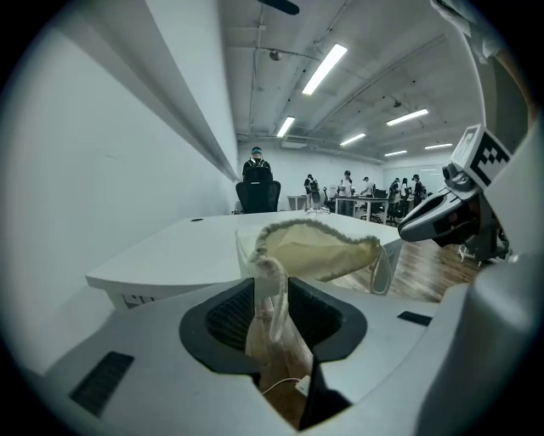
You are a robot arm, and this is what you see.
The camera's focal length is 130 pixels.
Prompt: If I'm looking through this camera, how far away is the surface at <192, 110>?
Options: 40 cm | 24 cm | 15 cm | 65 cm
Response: 65 cm

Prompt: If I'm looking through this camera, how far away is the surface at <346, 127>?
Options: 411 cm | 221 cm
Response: 411 cm

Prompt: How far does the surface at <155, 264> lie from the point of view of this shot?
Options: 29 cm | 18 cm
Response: 18 cm

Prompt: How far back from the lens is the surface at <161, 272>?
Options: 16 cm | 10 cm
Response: 16 cm

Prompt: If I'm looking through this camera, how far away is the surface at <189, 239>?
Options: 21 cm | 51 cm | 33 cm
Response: 33 cm

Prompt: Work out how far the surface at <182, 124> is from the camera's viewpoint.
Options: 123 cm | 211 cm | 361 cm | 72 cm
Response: 72 cm

